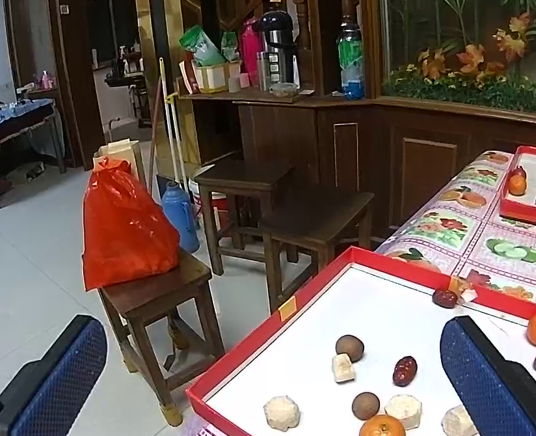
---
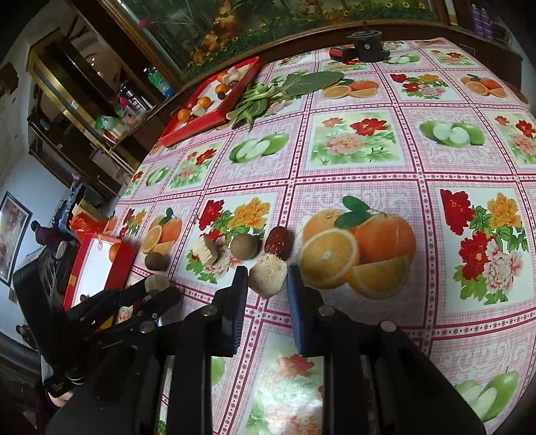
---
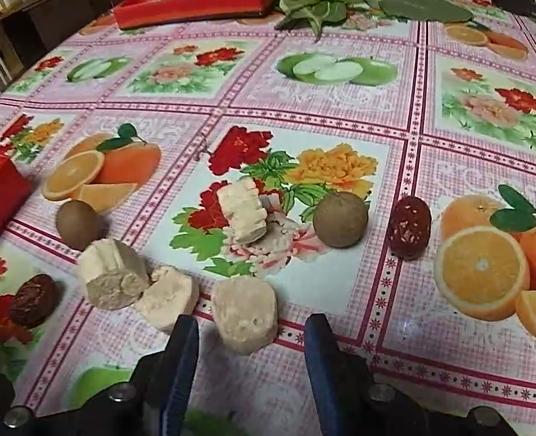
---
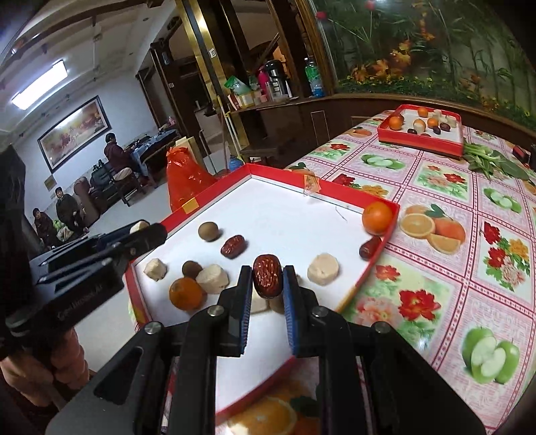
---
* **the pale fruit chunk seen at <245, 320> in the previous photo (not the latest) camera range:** 0.122 m
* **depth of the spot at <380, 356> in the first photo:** 0.342 m
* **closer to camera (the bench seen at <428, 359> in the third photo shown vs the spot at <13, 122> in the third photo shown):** the bench seen at <428, 359> in the third photo shown
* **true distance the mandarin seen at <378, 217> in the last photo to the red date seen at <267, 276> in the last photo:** 0.132 m
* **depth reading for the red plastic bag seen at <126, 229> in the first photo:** 0.940 m
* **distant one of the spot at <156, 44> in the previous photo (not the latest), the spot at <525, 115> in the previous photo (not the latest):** the spot at <156, 44> in the previous photo (not the latest)
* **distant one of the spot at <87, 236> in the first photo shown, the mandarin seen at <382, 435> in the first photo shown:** the spot at <87, 236> in the first photo shown
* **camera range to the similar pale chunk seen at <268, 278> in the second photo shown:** 0.119 m
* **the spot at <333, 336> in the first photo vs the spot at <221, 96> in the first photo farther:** the spot at <221, 96> in the first photo
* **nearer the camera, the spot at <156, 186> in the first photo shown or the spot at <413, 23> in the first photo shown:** the spot at <413, 23> in the first photo shown
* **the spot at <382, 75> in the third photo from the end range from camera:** 0.232 m
